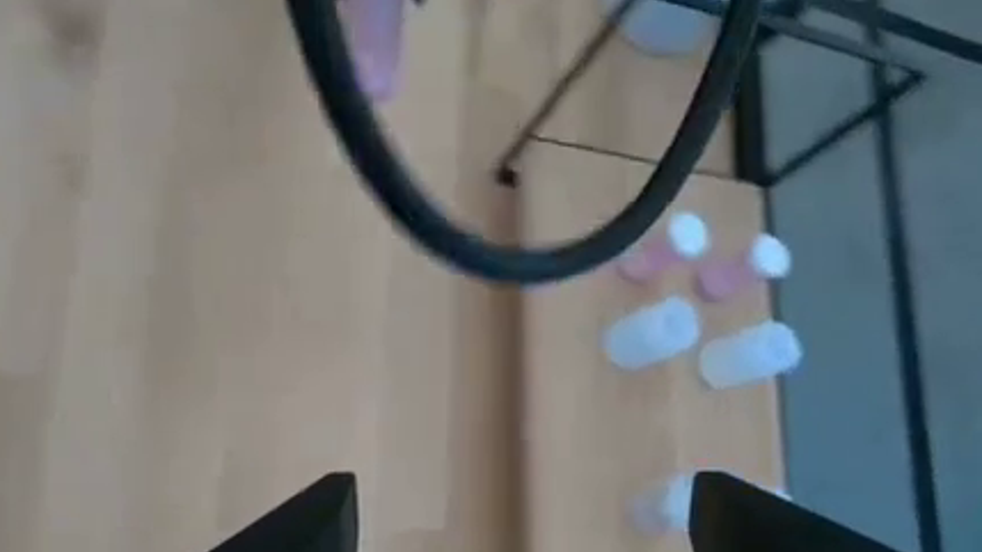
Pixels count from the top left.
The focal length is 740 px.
Input: How far across, left or right, is the pink bottle at (729,276) from the jaws? A rough figure will do.
Output: Right: 18 cm.
Input: How far off is the pink bottle at (729,276) from whoever took this picture? A rough figure will do.
Output: 49 cm.
